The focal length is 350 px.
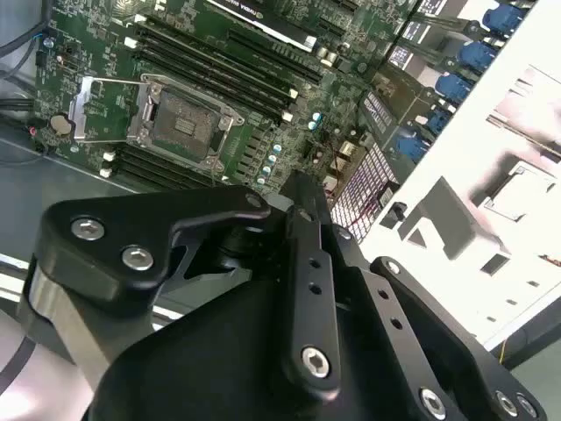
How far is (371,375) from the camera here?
7.4cm

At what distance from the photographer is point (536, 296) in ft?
1.552

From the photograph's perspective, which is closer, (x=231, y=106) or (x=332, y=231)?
(x=332, y=231)

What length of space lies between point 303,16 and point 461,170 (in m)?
0.229

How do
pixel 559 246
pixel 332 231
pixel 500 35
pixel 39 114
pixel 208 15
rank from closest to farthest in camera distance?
1. pixel 332 231
2. pixel 500 35
3. pixel 208 15
4. pixel 39 114
5. pixel 559 246

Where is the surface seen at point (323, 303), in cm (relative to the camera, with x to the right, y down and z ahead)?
(1.0, 2.2, 7.9)

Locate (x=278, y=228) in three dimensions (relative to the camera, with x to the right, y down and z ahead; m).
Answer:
(0.000, 0.007, 0.118)

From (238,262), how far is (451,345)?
6.4 cm

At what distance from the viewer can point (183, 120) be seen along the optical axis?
340mm

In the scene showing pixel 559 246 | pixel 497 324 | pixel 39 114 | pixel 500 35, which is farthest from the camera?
pixel 497 324

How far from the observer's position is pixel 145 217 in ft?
0.271

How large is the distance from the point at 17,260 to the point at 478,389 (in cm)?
29.1

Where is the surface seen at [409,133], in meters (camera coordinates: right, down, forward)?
(0.085, -0.049, 0.224)

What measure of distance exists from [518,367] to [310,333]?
229.8 centimetres

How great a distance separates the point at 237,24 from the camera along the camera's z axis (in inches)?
11.65

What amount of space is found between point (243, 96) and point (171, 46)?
75 mm

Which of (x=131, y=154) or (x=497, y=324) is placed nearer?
(x=131, y=154)

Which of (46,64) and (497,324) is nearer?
(46,64)

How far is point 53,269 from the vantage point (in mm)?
68

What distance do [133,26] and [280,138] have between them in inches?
6.29

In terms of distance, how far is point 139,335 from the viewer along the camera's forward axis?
0.223ft

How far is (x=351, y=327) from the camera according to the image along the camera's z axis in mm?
87

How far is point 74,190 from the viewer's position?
0.340 m
